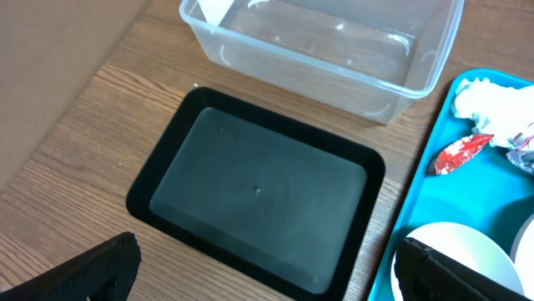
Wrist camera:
Estimate depth: the red packet at (460, 151).
Approximately 330mm

From the wrist camera, does the red packet at (460, 151) show up left or right of the gripper?
Right

